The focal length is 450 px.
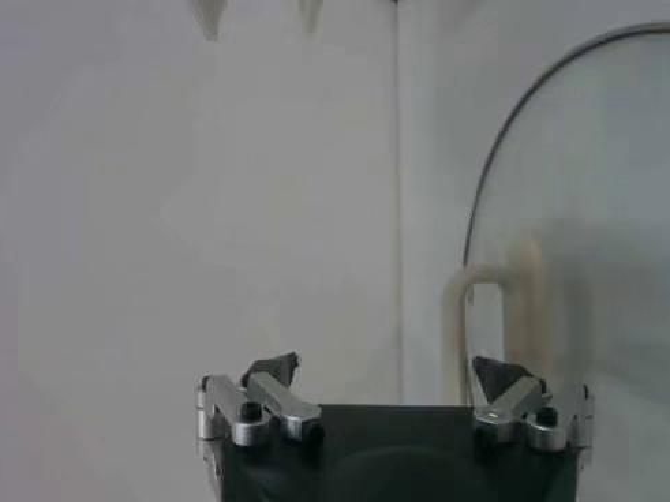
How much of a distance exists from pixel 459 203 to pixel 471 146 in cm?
5.1

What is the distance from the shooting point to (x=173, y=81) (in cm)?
54.6

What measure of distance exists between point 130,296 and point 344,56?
392 millimetres

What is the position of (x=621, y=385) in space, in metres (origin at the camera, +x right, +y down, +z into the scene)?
(0.124, 0.058, 0.184)

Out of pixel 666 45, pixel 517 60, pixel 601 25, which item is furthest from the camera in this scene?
pixel 517 60

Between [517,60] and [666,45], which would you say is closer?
[666,45]

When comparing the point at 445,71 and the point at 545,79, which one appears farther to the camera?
the point at 445,71

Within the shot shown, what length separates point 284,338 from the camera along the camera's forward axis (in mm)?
573

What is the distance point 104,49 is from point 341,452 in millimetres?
564

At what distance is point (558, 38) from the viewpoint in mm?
221

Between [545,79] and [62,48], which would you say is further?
[62,48]

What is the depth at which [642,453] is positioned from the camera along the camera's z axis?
6.82 inches

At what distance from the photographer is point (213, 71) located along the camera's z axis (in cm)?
54.8

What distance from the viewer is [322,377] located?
1.897 feet

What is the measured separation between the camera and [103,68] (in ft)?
1.77

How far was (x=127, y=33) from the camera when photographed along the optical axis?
0.54m

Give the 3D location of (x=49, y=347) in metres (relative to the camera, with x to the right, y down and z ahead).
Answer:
(-0.339, 0.115, 0.558)

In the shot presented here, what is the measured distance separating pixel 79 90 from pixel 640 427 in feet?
2.02

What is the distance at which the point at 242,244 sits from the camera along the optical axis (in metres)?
0.56

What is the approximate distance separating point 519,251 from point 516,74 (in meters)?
0.11

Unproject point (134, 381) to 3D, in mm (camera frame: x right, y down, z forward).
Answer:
(-244, 159, 565)

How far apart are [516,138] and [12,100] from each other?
558 millimetres

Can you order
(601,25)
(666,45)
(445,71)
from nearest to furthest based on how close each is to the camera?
(666,45) → (601,25) → (445,71)
